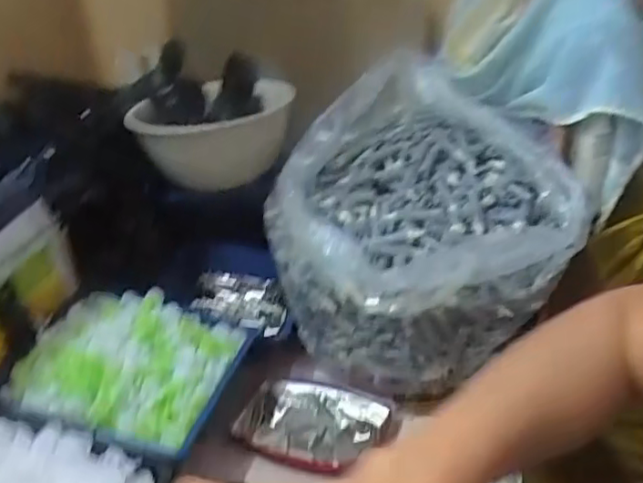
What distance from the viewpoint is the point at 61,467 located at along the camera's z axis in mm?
424

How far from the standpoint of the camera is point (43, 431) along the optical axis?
0.45 meters

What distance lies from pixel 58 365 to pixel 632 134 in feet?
1.59

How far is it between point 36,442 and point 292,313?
8.99 inches

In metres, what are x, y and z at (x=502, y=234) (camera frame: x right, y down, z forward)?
(0.143, -0.005, 0.509)

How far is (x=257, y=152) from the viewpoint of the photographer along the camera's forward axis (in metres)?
0.61

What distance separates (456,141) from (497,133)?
0.122 feet

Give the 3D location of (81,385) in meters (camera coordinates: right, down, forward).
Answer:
(-0.178, 0.107, 0.479)

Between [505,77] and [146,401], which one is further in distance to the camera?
[505,77]

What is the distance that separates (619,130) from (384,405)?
29.3cm

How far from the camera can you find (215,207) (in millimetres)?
648

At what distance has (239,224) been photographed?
2.157ft

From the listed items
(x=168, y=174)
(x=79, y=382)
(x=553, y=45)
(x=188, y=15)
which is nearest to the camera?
(x=79, y=382)

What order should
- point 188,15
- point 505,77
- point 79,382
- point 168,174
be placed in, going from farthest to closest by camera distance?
point 188,15
point 168,174
point 505,77
point 79,382

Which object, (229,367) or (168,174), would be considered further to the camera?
(168,174)

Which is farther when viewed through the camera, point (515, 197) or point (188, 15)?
point (188, 15)

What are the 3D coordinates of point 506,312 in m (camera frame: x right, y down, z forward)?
(0.144, 0.055, 0.501)

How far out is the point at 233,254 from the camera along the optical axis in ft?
2.19

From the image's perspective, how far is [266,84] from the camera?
726mm

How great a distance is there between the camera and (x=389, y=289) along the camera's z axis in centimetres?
46.4

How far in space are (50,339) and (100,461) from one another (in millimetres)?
124

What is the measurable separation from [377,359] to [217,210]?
234 millimetres
